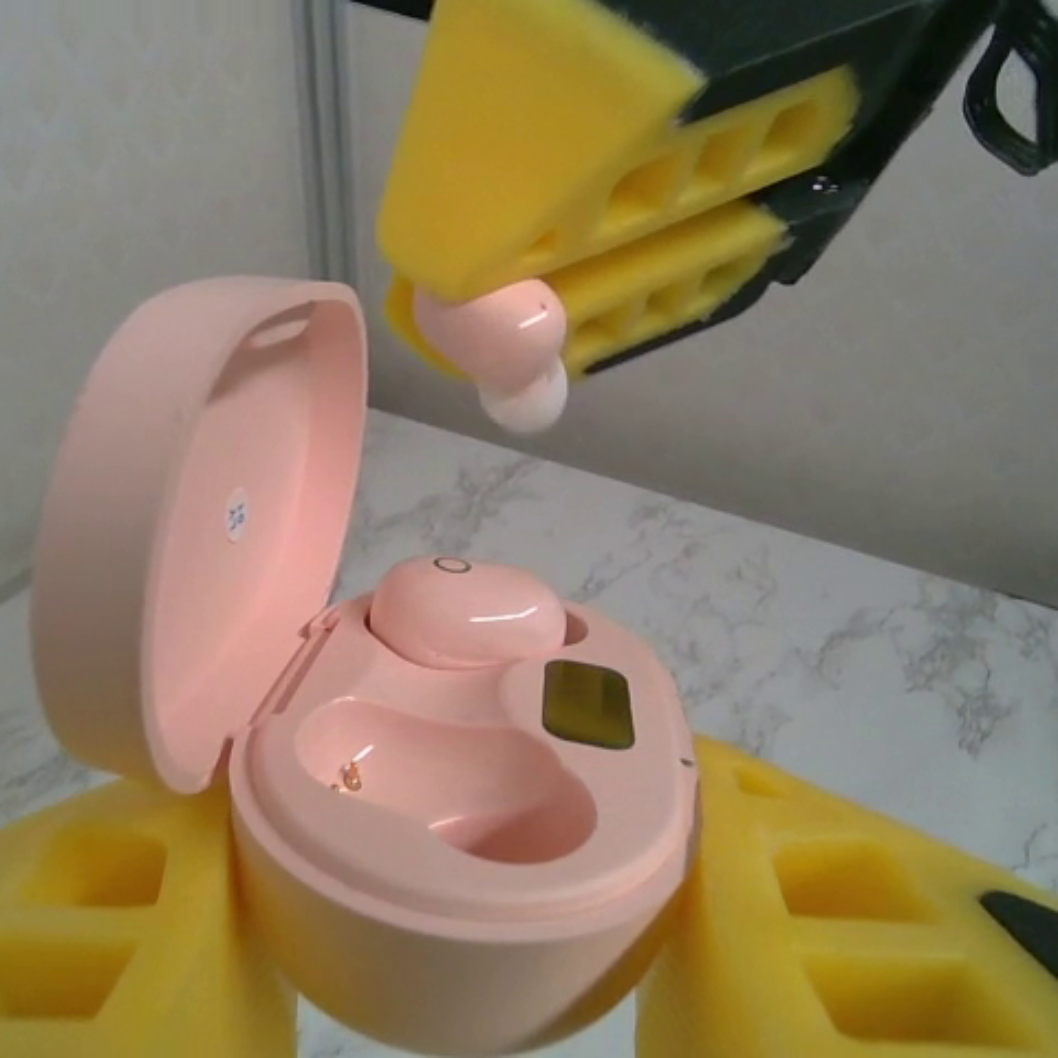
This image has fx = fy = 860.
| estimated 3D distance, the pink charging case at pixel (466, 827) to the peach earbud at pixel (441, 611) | 23 millimetres. |
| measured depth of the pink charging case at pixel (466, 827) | 70 millimetres. |
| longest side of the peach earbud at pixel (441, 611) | 21 millimetres. |
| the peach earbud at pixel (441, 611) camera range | 86 millimetres. |
